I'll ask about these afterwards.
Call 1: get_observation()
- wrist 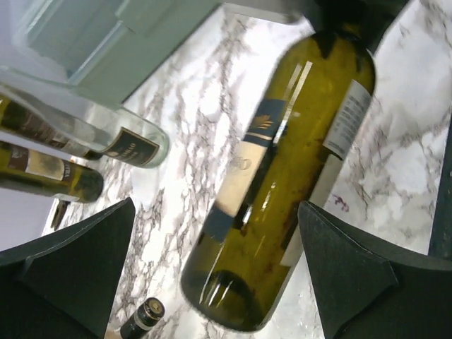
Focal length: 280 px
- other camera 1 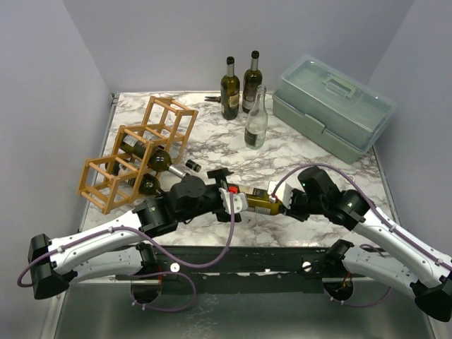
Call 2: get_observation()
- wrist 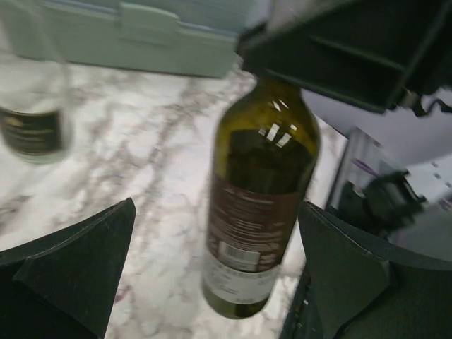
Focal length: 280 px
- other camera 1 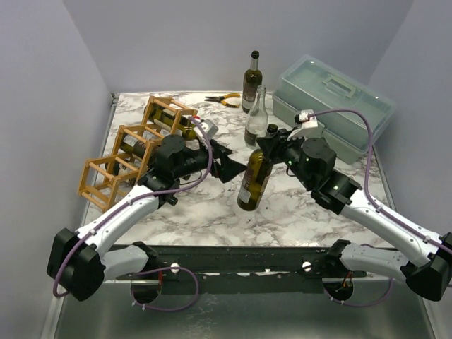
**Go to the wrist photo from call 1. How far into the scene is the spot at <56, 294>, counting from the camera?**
0.083 m

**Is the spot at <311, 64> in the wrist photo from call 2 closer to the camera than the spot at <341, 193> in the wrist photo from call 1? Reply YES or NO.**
YES

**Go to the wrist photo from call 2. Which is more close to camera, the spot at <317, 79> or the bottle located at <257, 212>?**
the spot at <317, 79>

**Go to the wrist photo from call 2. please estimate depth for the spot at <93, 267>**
0.105 m

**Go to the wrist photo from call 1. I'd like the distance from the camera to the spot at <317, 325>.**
0.304 m

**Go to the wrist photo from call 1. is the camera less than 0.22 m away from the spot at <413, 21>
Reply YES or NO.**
NO

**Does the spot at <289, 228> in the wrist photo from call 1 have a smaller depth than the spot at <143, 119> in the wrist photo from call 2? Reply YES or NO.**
YES

